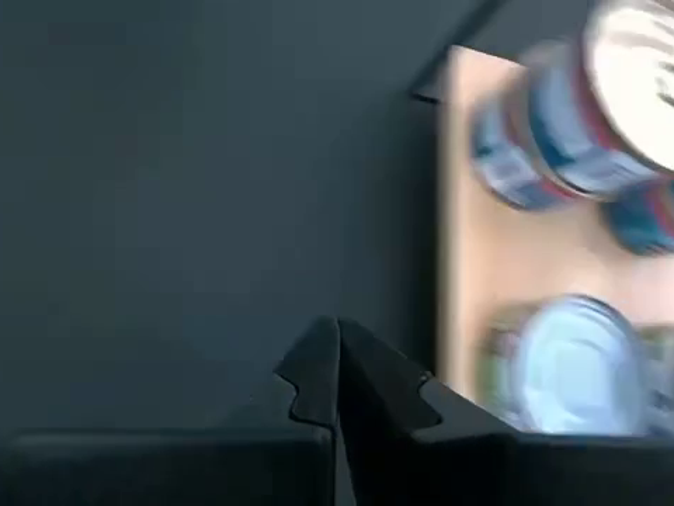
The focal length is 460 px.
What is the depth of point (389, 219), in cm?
28.8
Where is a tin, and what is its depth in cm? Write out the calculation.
Location: (562, 385)
Endpoints: (481, 362), (644, 366)
Size in pixels = sqrt((644 - 481)^2 + (366 - 362)^2) = 163 px
Real size: about 8.4 cm
Depth = focal length * real size / size in pixels = 460 * 8.4 / 163 = 23.7 cm
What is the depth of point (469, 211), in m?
0.26
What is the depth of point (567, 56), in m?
0.20
